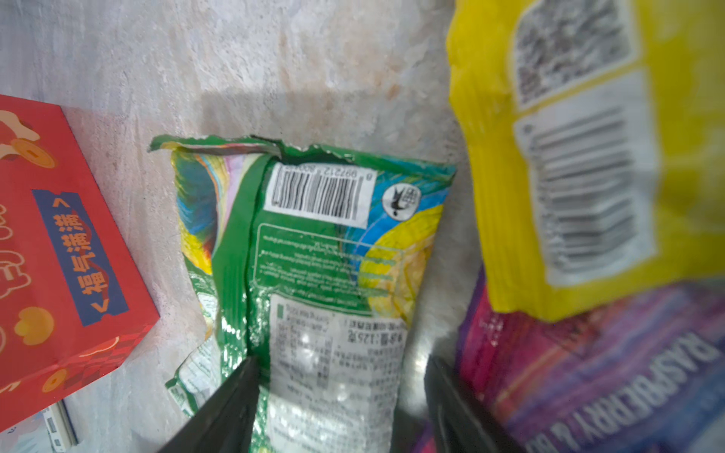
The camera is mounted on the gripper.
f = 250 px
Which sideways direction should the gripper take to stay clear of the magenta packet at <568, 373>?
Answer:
left
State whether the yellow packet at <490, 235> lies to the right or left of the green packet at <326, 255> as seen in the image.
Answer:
right
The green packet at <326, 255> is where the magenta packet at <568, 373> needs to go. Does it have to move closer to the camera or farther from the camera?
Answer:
farther
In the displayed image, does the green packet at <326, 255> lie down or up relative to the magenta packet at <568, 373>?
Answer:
up
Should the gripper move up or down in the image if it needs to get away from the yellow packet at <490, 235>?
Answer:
down
